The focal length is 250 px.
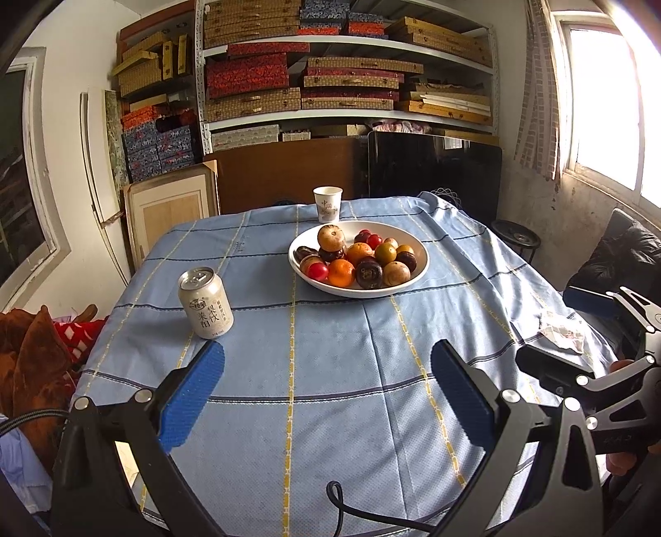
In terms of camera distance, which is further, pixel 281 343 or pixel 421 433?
pixel 281 343

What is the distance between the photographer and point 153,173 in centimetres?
126.3

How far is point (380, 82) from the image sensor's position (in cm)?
110.5

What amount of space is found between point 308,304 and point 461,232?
0.447m

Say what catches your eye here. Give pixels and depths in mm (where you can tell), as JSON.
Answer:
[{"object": "blue checked cloth", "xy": [331, 351], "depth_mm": 317}, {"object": "drink can", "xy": [205, 302], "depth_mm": 299}, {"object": "crumpled tissue", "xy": [564, 331]}, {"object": "paper cup", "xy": [327, 203], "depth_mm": 614}, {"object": "white bowl", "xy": [422, 266], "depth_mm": 423}]

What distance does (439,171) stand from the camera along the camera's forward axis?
1336 millimetres

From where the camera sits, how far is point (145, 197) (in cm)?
119.3

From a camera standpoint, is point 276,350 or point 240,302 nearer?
point 276,350

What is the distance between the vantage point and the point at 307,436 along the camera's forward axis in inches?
8.65

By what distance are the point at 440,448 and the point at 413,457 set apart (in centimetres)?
3.1

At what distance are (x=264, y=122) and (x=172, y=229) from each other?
94.4cm

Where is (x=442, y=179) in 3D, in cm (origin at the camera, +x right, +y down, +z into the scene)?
(70.3, -56.2, 136.1)

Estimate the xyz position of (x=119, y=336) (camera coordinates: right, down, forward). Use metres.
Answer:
(-0.350, 0.109, 0.313)

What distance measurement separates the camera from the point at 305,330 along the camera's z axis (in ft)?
1.145

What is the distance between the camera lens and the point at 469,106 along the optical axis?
1195mm

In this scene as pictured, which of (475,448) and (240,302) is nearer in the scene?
(475,448)

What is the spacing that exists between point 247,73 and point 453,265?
1.289m

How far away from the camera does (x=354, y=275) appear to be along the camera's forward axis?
401 mm
